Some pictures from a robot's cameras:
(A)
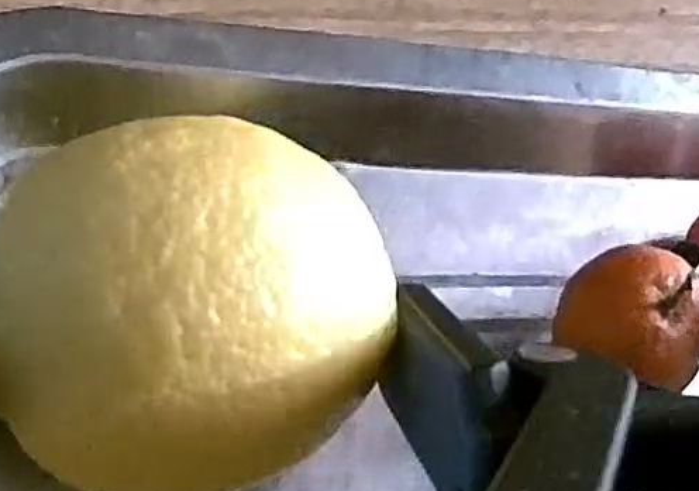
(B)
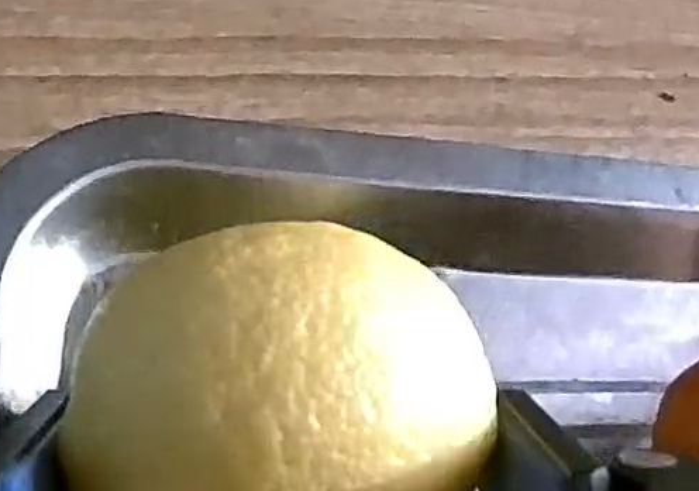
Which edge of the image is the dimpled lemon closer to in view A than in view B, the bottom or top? top
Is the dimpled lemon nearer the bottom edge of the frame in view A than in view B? no
